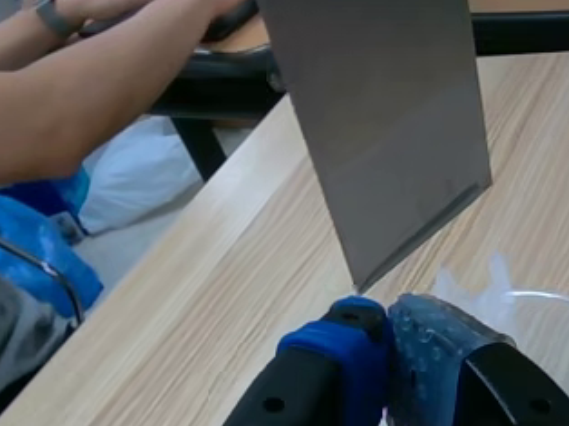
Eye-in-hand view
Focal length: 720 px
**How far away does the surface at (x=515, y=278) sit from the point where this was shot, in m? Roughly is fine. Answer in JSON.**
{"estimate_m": 0.37}

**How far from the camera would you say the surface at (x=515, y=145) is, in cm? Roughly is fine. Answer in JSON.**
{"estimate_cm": 46}

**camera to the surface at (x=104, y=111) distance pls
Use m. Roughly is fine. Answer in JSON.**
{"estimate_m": 0.65}

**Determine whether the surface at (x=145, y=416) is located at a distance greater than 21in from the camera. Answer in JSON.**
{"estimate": false}

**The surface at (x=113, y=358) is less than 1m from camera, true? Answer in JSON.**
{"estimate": true}

